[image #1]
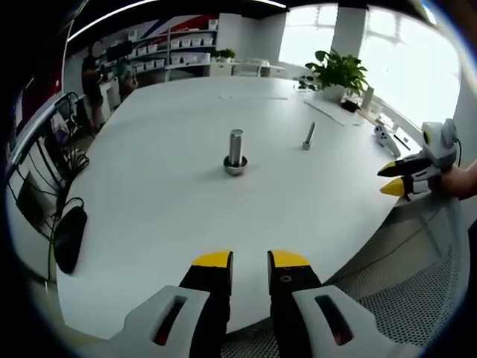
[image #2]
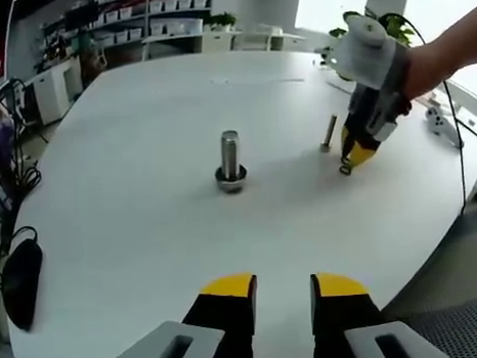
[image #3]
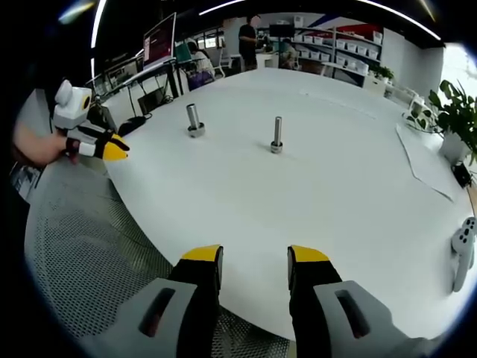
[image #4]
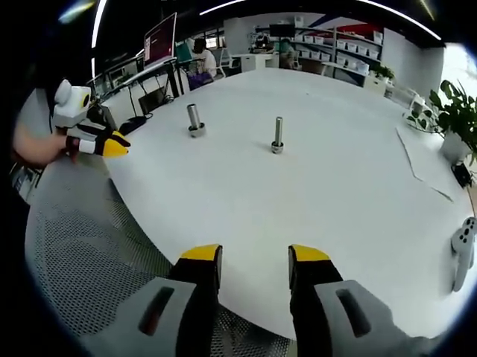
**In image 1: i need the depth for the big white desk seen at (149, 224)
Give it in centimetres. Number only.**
16.9

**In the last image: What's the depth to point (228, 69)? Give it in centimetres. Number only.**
315.4

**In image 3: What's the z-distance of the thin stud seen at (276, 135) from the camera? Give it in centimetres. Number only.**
23.5

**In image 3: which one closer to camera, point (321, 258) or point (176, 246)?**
point (321, 258)

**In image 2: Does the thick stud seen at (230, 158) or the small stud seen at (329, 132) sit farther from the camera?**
small stud

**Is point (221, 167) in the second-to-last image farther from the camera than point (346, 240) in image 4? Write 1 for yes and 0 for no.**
1

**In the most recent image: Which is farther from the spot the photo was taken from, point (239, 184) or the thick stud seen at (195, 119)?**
thick stud seen at (195, 119)

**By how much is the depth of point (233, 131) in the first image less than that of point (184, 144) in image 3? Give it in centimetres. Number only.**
8.7

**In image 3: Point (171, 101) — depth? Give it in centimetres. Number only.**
53.8

